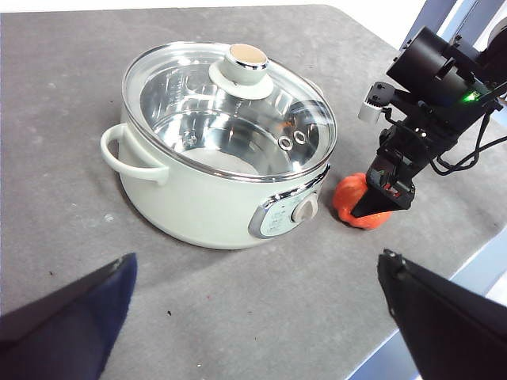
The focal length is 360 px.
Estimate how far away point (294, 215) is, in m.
0.394
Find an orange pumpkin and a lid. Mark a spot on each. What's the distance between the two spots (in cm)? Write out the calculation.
Orange pumpkin: at (351, 188), depth ~ 48.9 cm
Lid: at (224, 131), depth ~ 50.3 cm
Offset in the image plane ~ 19.1 cm
Depth offset = 50.3 - 48.9 = 1.4 cm
Distance = sqrt(offset in the image plane**2 + depth offset**2) = sqrt(19.1**2 + 1.4**2) = 19.2 cm
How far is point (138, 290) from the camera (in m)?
0.385
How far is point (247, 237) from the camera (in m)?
0.400
